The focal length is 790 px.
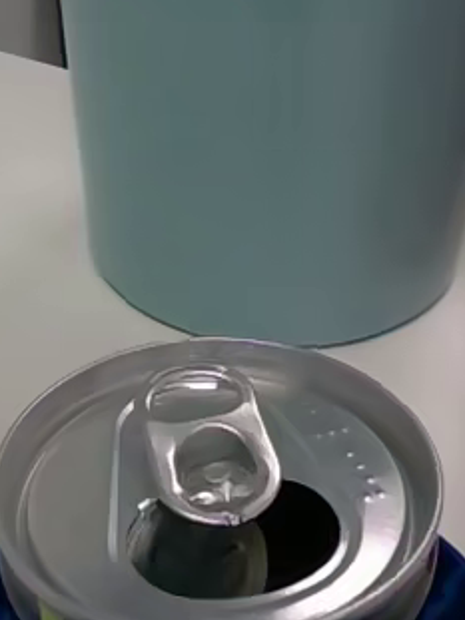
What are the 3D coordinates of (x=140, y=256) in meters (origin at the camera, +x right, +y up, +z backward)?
(-0.031, 0.019, -0.267)

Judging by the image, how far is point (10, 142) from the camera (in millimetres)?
385

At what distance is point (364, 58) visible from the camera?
8.05 inches

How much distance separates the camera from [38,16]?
1.694 m

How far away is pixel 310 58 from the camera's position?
0.203m

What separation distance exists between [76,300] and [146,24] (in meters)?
0.112

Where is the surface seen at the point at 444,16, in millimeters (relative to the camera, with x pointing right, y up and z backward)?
(55, 77, -204)

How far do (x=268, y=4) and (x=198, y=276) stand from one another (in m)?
0.093

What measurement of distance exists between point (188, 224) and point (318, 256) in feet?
0.137

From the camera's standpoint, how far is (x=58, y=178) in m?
0.357

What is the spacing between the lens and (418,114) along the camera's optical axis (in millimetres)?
221

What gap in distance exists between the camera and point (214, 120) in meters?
0.220

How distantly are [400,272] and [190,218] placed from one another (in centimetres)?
7.2

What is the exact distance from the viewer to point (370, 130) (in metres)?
0.219

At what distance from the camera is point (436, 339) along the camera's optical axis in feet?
0.899

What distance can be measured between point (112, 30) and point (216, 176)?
5.1 cm

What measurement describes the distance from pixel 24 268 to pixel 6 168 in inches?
3.33

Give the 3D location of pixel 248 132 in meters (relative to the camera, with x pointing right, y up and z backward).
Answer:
(0.004, 0.050, -0.220)
